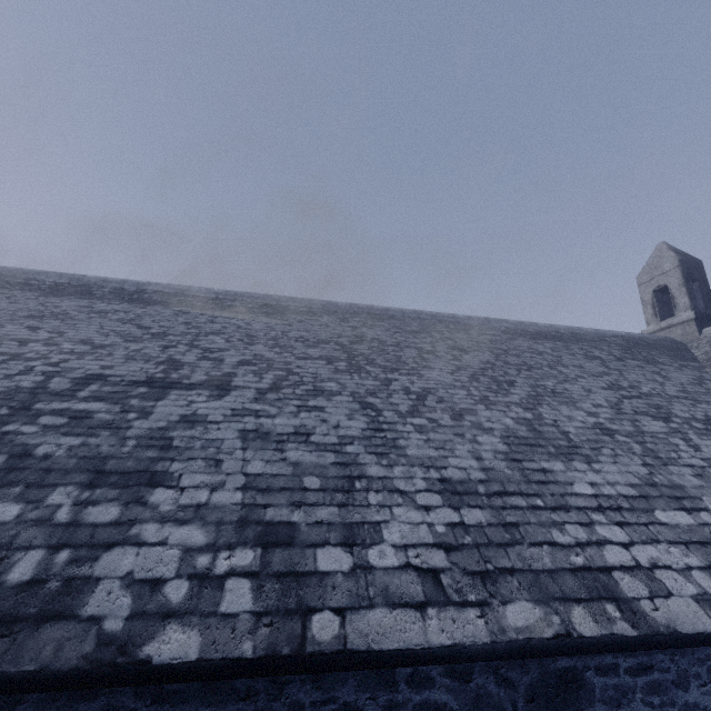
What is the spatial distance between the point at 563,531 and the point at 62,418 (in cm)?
664

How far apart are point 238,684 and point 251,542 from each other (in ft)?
3.49

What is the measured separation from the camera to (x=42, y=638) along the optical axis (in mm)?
2666

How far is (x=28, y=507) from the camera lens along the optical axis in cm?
358

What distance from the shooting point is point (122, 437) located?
15.1 ft

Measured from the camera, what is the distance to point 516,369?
27.7 feet

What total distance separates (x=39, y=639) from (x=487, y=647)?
11.7 feet

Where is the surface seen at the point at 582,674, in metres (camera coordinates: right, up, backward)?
(2.14, -3.00, -3.34)

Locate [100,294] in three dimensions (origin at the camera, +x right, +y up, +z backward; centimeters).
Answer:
(-674, 160, -940)

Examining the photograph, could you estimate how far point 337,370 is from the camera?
23.5ft

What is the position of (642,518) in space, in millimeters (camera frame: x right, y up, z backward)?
(3818, -2164, -4727)

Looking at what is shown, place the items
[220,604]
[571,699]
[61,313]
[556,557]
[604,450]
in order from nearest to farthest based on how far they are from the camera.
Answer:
1. [220,604]
2. [571,699]
3. [556,557]
4. [604,450]
5. [61,313]

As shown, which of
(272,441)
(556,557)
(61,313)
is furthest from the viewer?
(61,313)

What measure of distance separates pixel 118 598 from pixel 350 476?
256 centimetres

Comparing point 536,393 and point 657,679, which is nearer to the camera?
point 657,679

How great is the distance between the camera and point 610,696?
11.0 ft

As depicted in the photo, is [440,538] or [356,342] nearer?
[440,538]

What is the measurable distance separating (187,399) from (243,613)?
11.2 ft

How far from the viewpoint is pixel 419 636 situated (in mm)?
3055

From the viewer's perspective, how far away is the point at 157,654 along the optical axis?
267 centimetres

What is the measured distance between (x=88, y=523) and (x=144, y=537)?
1.94 ft

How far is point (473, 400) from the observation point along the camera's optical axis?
679 centimetres

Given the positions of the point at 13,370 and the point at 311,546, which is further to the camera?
the point at 13,370
